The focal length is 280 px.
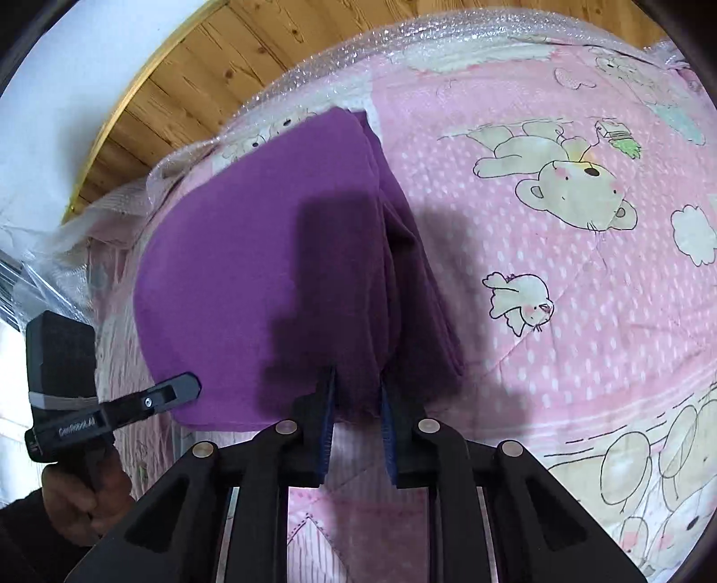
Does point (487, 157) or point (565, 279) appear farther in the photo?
point (487, 157)

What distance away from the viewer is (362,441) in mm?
129

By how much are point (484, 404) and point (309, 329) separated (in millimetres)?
86

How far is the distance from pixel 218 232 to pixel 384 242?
0.090 m

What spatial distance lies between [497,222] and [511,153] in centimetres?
6.2

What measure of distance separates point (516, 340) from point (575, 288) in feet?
0.142

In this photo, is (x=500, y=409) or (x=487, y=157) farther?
(x=487, y=157)

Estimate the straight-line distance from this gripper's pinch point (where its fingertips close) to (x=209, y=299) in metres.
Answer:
0.089

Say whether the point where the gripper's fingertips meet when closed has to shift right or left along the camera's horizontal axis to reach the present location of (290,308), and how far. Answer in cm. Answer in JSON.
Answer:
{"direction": "left", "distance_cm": 3.1}

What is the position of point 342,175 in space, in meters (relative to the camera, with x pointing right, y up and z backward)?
(-0.007, 0.061, -0.123)

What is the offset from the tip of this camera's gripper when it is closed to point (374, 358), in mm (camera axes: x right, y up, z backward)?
(6, 14, 21)

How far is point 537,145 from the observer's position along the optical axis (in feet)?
0.448

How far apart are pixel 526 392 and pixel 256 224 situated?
6.03 inches

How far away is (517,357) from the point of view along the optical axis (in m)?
0.110

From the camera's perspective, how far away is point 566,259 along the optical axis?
0.112m

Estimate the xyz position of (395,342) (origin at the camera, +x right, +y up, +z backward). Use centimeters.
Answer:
(1.7, -1.7, -11.8)

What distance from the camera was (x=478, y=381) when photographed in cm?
11.5

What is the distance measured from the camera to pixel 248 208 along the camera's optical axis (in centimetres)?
13.1

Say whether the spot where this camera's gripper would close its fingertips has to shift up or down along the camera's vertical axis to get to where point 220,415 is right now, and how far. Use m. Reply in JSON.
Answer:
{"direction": "down", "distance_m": 0.029}

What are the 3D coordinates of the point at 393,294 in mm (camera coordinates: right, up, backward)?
(15, 3, -118)

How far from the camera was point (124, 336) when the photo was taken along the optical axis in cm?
30.6

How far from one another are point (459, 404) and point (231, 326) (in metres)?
0.118

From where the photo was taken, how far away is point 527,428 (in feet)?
0.320

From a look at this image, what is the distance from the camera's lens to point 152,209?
0.374 metres
